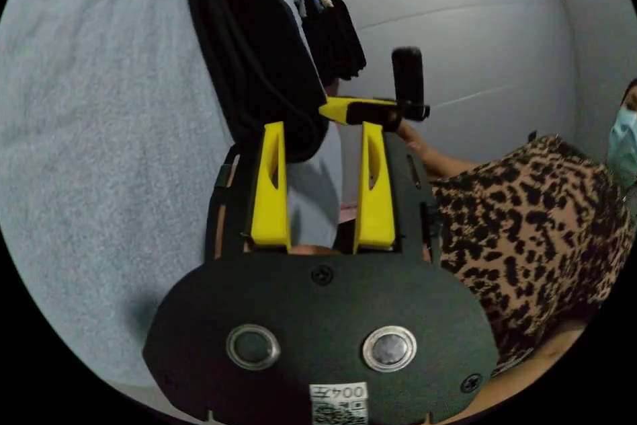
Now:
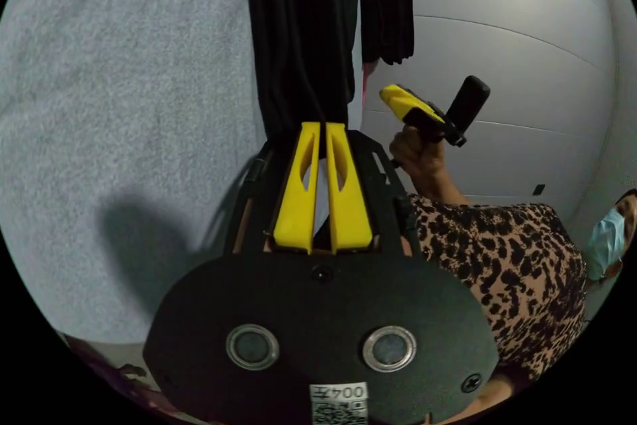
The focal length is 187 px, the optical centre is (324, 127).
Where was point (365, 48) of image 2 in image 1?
[321, 72]
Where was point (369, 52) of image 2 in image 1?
[325, 75]
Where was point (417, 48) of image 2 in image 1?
[368, 58]
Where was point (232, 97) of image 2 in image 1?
[204, 130]
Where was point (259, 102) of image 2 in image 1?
[230, 133]
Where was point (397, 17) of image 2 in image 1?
[340, 35]
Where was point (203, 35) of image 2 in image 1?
[169, 81]
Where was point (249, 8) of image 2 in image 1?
[202, 55]
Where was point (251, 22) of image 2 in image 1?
[207, 66]
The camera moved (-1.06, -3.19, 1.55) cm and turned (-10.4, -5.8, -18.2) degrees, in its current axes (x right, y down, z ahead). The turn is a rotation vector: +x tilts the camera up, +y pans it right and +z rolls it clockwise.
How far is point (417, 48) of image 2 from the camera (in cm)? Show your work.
Match in image 1: (368, 58)
Lens distortion: too large to triangulate
Estimated depth ≈ 104.5 cm
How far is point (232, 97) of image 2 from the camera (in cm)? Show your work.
Match in image 1: (204, 130)
Lens distortion: too large to triangulate
Estimated depth ≈ 13.7 cm
